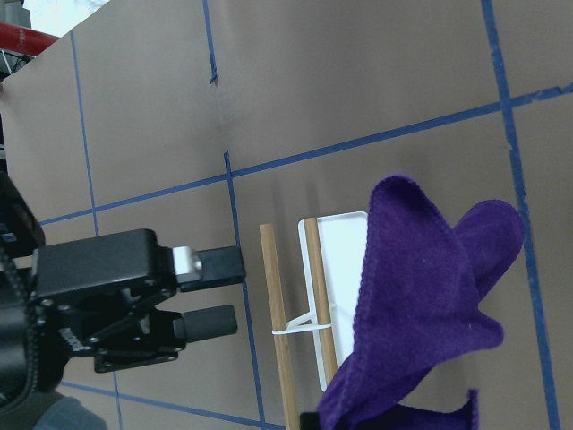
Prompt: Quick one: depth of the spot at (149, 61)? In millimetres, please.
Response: 768 mm

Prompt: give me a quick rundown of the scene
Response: A black gripper reaches in from the left over a brownish surface marked with a grid of blue lines. In front of it are wooden sticks and a flat white item, with a crumpled purple cloth to the right. Part of something red shows in the top left corner.

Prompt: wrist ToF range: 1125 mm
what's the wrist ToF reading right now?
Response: The wrist ToF reads 1125 mm.

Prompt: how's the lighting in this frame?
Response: Dim but usable.

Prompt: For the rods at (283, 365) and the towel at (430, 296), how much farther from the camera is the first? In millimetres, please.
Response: 249 mm

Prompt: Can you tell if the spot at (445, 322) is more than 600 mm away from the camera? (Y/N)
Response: N

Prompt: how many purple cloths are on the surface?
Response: There's one purple cloth.

